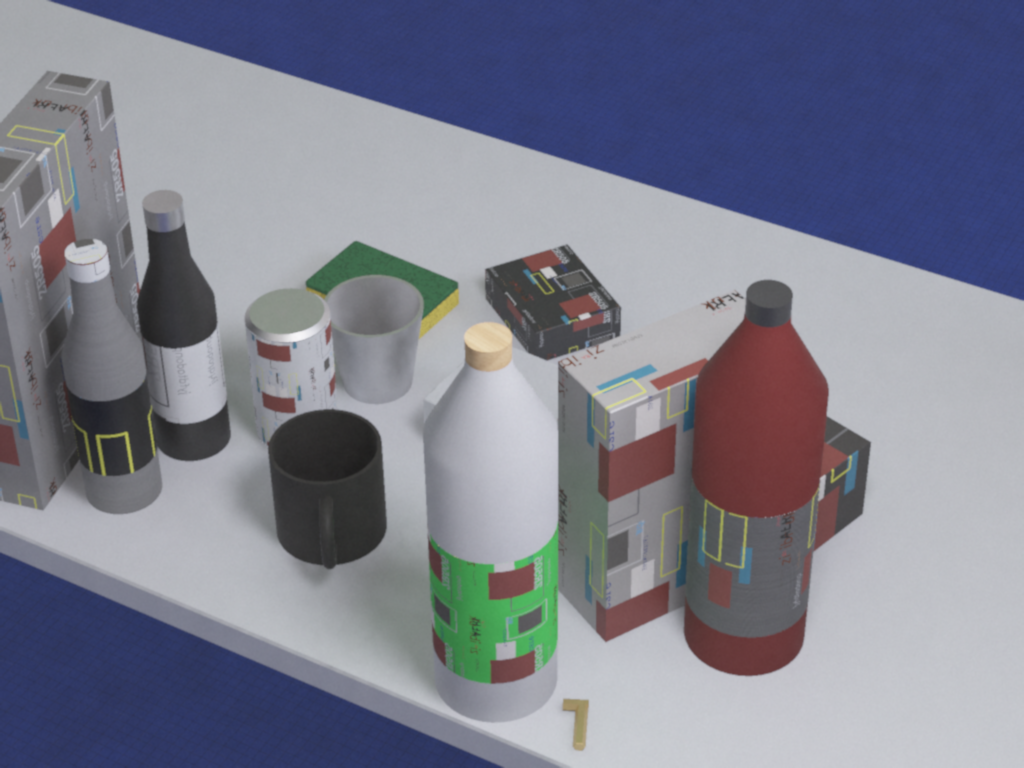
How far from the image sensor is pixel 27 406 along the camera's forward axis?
173.0 centimetres

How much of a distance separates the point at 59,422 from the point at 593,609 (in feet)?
1.46

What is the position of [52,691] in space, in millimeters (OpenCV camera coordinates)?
(-522, 349, 2627)

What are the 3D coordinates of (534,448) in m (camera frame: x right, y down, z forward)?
(0.014, 0.041, 1.478)

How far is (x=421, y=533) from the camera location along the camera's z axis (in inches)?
69.62

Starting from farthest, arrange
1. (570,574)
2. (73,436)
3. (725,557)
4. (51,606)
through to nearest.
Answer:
(51,606) → (73,436) → (570,574) → (725,557)

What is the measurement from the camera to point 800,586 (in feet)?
5.30

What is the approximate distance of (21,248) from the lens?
1.67 meters

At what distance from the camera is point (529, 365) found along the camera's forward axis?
1.85m

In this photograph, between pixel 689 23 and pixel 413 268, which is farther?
pixel 689 23

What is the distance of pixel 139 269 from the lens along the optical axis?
2.03 m

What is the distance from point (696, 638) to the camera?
165.5cm

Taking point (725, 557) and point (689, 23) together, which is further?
point (689, 23)

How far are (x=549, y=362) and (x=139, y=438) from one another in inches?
13.07

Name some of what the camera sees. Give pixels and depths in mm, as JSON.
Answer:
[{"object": "can", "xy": [289, 357], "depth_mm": 1771}, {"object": "bottle", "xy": [108, 390], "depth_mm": 1709}]

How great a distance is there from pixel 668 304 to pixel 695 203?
5.98 inches

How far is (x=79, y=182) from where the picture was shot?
1.74 m

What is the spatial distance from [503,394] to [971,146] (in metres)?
2.13
